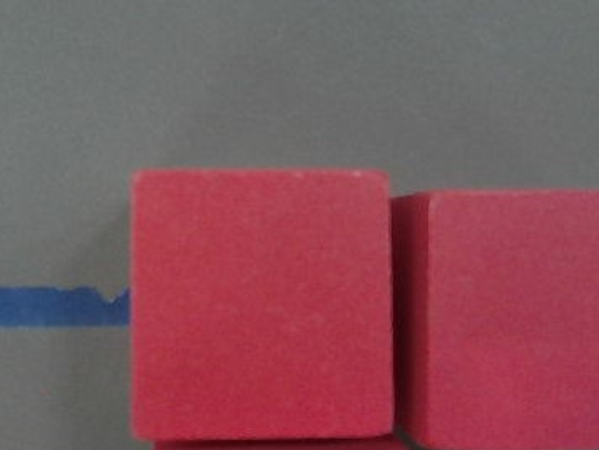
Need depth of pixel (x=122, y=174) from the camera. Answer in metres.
Estimated at 0.191 metres.
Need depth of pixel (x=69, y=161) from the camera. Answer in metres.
Estimated at 0.189 metres.
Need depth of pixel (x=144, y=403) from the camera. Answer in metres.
Estimated at 0.141 metres.
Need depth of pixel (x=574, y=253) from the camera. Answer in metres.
Estimated at 0.152 metres.
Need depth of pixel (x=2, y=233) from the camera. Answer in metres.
Estimated at 0.186 metres.
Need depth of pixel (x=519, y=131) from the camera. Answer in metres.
Estimated at 0.205 metres.
